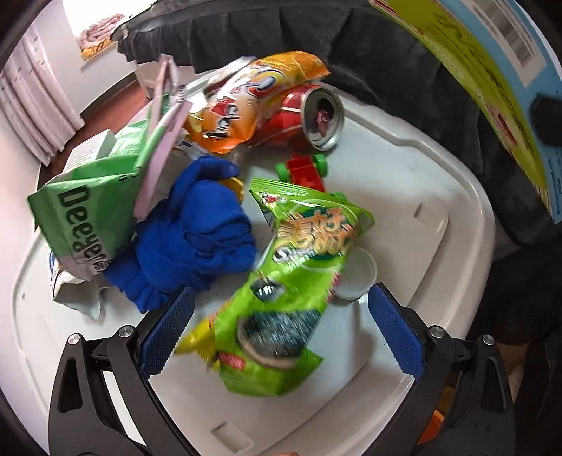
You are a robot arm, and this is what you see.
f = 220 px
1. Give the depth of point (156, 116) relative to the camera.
11.7 centimeters
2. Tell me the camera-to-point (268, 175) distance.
17.5 centimeters
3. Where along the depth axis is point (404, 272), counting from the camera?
13.2 centimeters
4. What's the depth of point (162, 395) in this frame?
10.0 centimeters
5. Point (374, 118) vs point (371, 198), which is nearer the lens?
point (371, 198)
